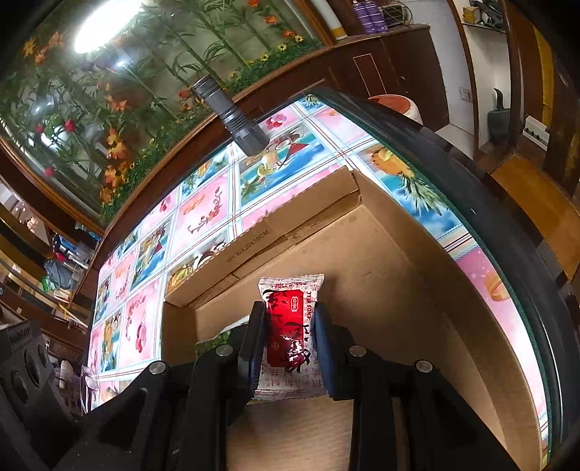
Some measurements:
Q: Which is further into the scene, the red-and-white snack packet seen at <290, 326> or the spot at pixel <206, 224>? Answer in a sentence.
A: The spot at pixel <206, 224> is the more distant one.
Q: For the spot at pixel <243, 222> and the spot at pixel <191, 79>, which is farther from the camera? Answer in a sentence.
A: The spot at pixel <191, 79>, it's more distant.
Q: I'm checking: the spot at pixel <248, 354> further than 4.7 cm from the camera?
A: Yes.
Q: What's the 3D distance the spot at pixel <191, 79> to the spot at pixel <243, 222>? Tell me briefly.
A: Roughly 109.7 cm in a straight line.
